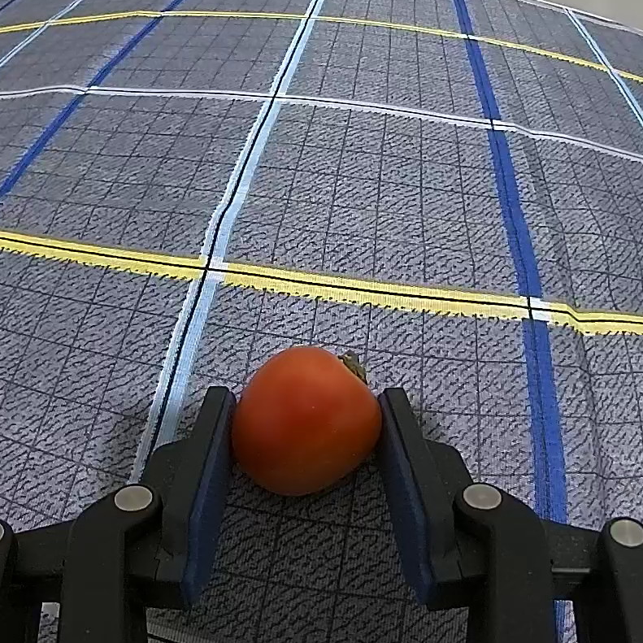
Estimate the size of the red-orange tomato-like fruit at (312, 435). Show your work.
Actual size ~ 3.0 cm
Endpoints: (252, 375), (349, 472)
Apparent size = sqrt((349 - 252)**2 + (472 - 375)**2) = 137 px
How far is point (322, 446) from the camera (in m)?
0.098
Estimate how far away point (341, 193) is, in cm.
18.0
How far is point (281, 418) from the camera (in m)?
0.099
